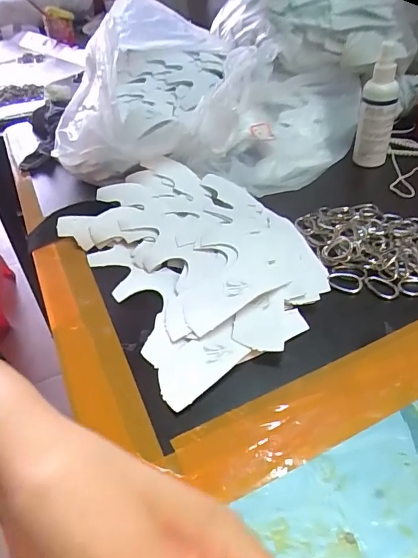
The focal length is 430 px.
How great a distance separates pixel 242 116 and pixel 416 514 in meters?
0.444

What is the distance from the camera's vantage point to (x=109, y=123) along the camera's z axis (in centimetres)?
47.0

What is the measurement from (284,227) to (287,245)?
0.036 meters

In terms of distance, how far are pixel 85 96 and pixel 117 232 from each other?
0.760 feet

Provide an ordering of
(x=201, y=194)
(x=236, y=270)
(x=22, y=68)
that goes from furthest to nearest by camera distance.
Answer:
(x=22, y=68) → (x=201, y=194) → (x=236, y=270)

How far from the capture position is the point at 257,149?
20.60 inches

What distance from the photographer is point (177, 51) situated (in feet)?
2.031

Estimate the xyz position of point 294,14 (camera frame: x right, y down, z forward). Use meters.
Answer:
(0.108, -0.332, 0.539)

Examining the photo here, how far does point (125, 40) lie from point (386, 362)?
0.569m

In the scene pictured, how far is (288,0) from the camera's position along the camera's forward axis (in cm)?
56.9

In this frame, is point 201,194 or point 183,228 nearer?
point 183,228

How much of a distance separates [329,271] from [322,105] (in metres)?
0.273

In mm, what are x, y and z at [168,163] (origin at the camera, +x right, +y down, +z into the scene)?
(-45, -129, 479)

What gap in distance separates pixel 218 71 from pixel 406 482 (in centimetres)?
54.2

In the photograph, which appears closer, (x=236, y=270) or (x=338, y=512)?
(x=338, y=512)

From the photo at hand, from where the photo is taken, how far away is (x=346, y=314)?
0.340 m

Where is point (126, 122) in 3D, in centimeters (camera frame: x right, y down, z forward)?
(-8.7, -16.5, 45.2)

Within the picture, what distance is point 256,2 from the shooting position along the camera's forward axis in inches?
22.12

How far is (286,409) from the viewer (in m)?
0.278

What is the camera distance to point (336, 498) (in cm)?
23.8

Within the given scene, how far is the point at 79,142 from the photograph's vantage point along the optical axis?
0.498 m

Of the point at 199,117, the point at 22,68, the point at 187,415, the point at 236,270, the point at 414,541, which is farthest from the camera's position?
the point at 22,68
